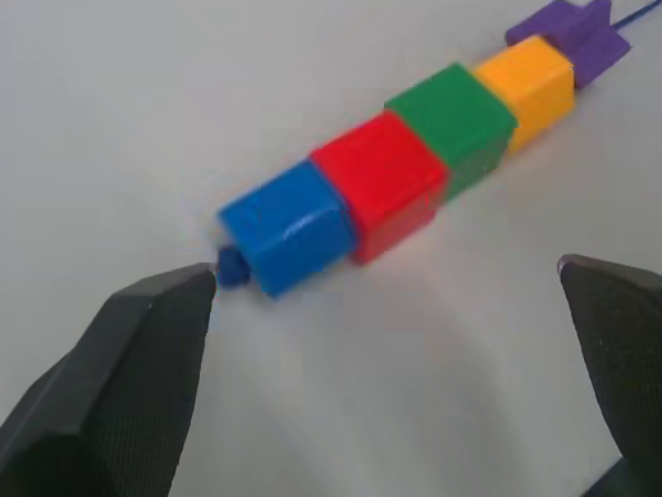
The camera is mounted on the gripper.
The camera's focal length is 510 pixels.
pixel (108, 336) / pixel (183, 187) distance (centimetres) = 13.3
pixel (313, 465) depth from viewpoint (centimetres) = 15.0
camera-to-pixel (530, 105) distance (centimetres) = 18.1
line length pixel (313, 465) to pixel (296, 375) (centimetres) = 2.7
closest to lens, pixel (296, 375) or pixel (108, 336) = pixel (108, 336)
